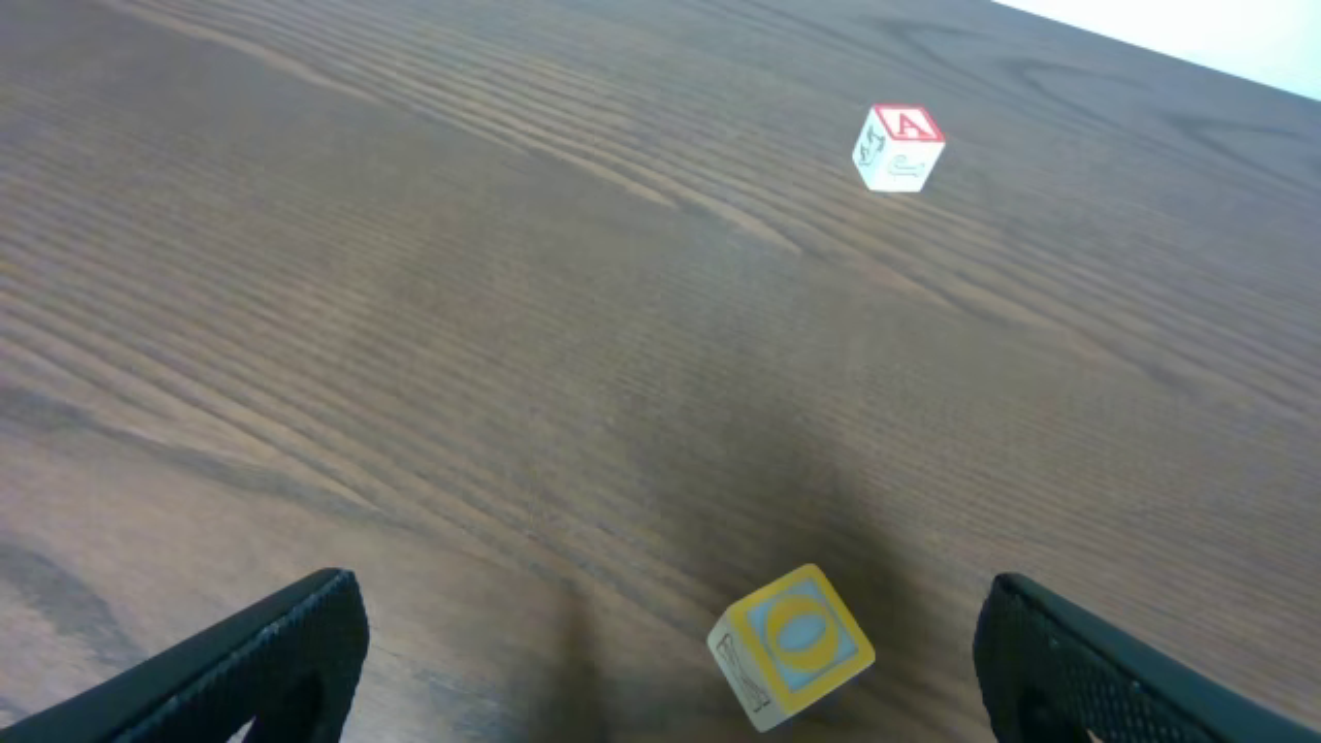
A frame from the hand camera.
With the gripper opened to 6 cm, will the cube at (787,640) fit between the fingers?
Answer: Yes.
